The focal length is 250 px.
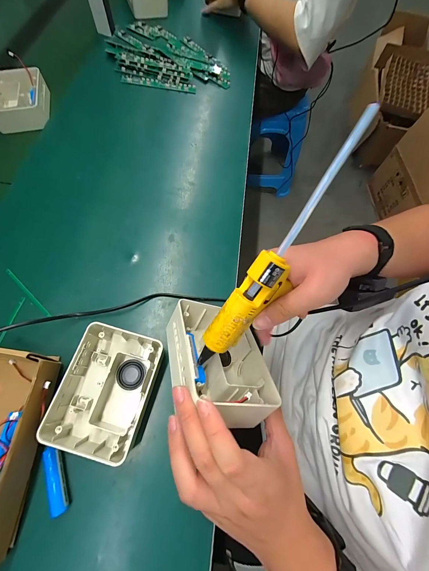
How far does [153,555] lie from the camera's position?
11.80 inches

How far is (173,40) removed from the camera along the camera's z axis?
2.149 feet

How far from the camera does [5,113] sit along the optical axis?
0.48 metres

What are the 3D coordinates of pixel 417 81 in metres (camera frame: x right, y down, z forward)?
(1.084, -1.102, 1.311)

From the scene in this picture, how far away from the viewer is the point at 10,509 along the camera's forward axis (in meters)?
0.25

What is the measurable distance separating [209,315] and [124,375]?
14.4 cm

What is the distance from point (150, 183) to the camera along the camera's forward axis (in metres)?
0.47

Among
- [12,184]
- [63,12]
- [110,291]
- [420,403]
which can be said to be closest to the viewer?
[420,403]

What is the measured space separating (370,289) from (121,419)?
0.36 m

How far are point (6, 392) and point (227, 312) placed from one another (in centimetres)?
32.1

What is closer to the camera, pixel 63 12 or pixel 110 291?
pixel 110 291

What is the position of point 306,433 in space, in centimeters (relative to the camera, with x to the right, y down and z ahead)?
(12.6, 20.3, 36.3)

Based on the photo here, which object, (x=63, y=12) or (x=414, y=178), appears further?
(x=414, y=178)

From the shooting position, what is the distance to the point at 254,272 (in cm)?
23.3

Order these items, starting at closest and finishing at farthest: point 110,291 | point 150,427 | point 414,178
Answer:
1. point 150,427
2. point 110,291
3. point 414,178

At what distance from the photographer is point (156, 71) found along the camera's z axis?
1.930 feet

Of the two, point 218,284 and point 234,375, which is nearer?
point 234,375

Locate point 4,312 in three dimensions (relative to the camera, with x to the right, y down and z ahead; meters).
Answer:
(-0.332, 0.041, 0.390)

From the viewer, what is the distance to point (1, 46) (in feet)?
2.48

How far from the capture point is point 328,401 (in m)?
0.34

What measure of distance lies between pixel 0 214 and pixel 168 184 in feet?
1.02

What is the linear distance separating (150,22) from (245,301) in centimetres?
92.2

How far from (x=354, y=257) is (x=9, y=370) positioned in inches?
18.09
